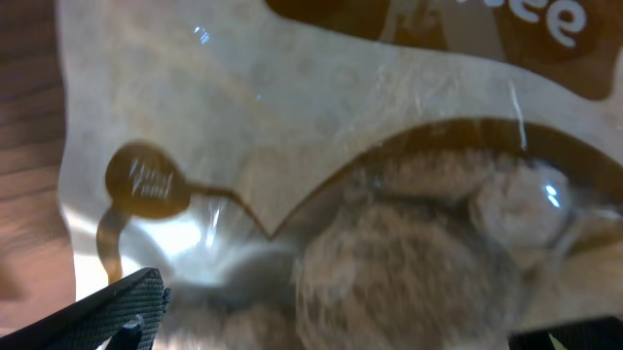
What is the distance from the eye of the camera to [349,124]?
0.082 metres

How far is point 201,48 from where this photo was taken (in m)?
0.076

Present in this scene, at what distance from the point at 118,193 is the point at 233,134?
41mm

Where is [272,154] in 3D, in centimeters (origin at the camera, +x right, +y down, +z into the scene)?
(-1.2, -0.6, 8.7)

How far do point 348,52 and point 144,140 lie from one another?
0.059 metres

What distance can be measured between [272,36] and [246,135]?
2.6 centimetres

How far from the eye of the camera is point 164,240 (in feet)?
0.324

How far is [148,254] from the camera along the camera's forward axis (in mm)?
101

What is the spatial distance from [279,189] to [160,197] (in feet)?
0.120

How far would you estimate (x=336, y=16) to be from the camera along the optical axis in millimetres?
72

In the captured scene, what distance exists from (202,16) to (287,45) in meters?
0.020

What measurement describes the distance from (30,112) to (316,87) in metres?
0.076

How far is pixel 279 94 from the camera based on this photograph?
80mm

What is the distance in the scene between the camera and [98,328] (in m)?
0.068

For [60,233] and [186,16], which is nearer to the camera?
[186,16]

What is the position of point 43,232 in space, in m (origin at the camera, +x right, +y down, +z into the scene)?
(-0.088, 0.019, 0.101)

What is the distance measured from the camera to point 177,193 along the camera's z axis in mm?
93

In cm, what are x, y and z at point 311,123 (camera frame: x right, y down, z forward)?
(-0.1, -1.4, 8.3)

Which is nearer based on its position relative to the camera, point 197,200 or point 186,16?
point 186,16

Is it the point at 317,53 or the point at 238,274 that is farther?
the point at 238,274

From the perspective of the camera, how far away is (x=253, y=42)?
75 millimetres
